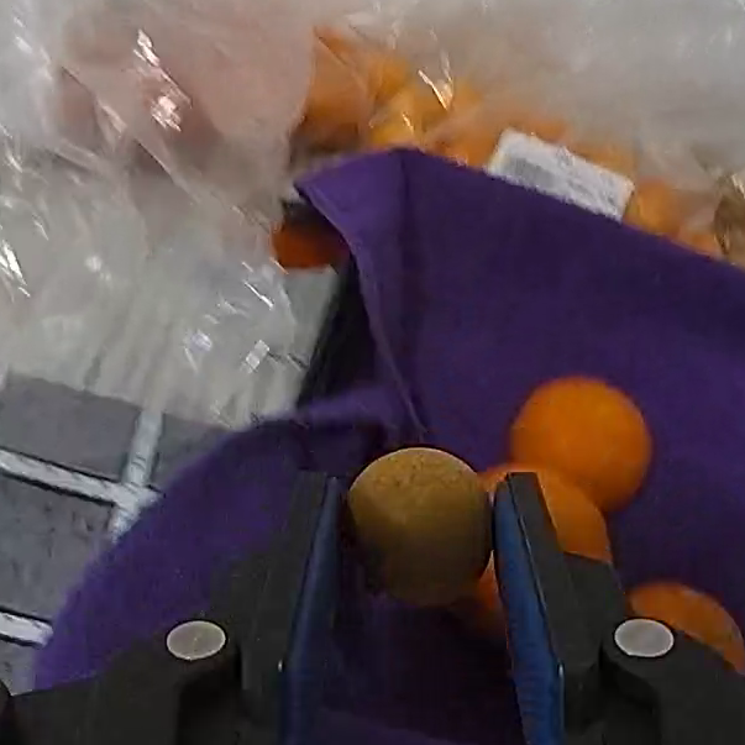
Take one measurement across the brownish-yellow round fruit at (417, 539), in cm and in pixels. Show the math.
True size: about 2.5 cm
Endpoints: (415, 605), (421, 447)
Size in the image = sqrt((421 - 415)^2 + (605 - 447)^2) = 158 px
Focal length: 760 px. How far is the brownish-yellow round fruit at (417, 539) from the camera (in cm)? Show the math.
Depth = focal length * true size / size in the image = 760 * 2.5 / 158 = 12.0 cm
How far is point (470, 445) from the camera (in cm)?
21.5
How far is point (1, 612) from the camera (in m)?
0.138
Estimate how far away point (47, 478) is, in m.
0.164
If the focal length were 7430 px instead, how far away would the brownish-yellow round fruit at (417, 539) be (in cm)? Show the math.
Depth = focal length * true size / size in the image = 7430 * 2.5 / 158 = 117.6 cm
